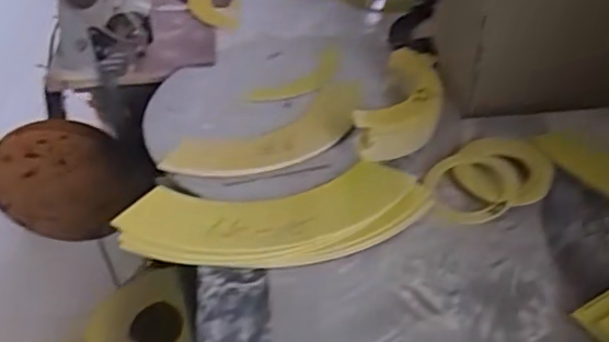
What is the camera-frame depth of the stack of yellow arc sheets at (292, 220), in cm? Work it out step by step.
Edges: (119, 238), (433, 202)
Physical span parallel to the image plane ≈ 35.5 cm
Apparent span = √((433 - 119)² + (238 - 202)²) = 316 px
Focal length ≈ 620 px
Distance from the camera = focal length × physical span / apparent span = 620 × 35.5 / 316 = 69.7 cm
